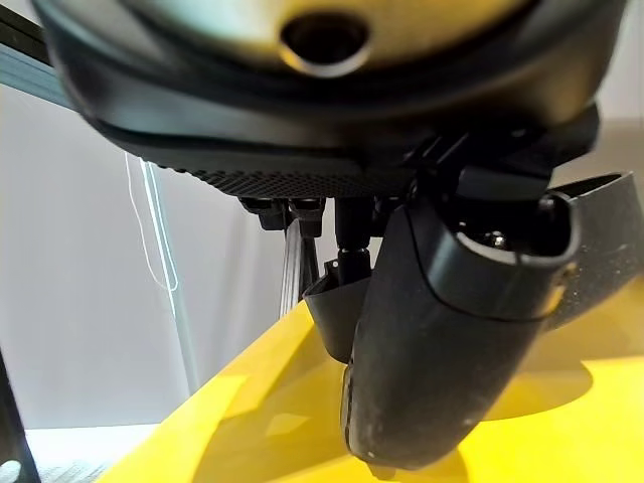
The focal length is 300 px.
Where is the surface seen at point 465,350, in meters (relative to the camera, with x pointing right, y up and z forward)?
(0.026, -0.019, 0.061)

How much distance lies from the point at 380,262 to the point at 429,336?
19mm

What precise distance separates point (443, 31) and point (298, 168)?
3.4cm

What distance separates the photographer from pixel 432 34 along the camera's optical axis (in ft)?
0.147

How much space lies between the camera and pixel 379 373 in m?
0.075

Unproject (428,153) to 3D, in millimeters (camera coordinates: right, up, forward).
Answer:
(19, 21, 61)

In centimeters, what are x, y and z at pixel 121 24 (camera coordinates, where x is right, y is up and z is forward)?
(-3.0, 3.2, 4.1)

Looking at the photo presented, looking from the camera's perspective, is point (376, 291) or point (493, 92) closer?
point (493, 92)

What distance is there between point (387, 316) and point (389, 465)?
5.5 centimetres

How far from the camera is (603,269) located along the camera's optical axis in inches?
2.94

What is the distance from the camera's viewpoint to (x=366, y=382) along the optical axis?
0.261 feet

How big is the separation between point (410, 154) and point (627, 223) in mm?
62

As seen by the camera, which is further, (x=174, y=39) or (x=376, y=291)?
(x=376, y=291)

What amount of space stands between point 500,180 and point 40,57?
218 millimetres

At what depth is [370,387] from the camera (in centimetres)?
7.9

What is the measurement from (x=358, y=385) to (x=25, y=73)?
21.5cm

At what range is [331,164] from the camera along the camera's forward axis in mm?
63

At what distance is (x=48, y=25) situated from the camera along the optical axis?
0.137 ft

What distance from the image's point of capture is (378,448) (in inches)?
3.39

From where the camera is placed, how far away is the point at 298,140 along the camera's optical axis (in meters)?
0.058
